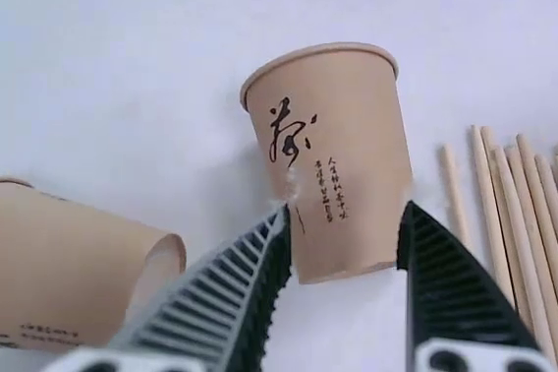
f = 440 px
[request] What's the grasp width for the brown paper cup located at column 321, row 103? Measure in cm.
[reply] Best guess: 6.2 cm.
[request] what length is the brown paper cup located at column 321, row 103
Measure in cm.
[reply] Roughly 9.3 cm.
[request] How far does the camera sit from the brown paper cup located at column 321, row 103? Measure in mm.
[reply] 181 mm or so.
